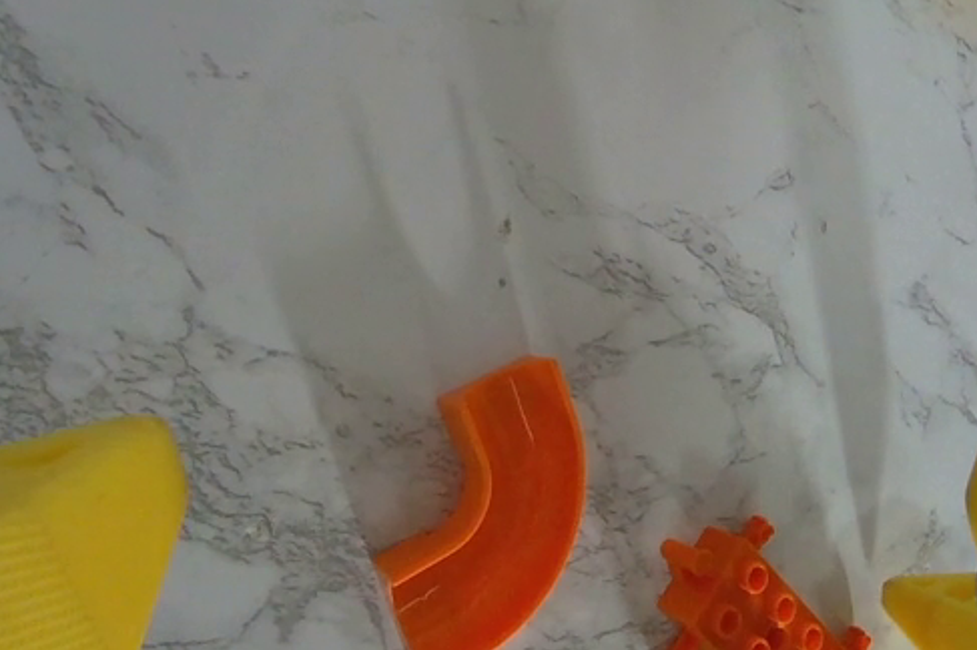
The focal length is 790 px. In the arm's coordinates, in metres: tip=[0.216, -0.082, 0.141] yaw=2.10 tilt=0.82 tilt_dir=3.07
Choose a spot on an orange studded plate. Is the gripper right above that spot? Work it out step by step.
Orange studded plate: at (771, 620)
Where the gripper would land: (320, 384)
Offset right in the picture ≈ 0.137 m
Offset up in the picture ≈ -0.075 m
Picture right, in the arm's axes = (cos(yaw), sin(yaw)) = (cos(2.10), sin(2.10)) = (-0.505, 0.863)
Picture up, in the arm's axes = (-sin(yaw), cos(yaw)) = (-0.863, -0.505)
Move = offset right × picture right + offset up × picture up = 0.137 × (-0.505, 0.863) + (-0.075) × (-0.863, -0.505) = (-0.004, 0.156) m
Goal = tip + move = (0.216, -0.082) + (-0.004, 0.156) = (0.212, 0.074) m
Distance to move = √((-0.004)² + 0.156²) = 0.156 m
Lined up (within 0.02 m)? 0.156 ≥ 0.02, so no
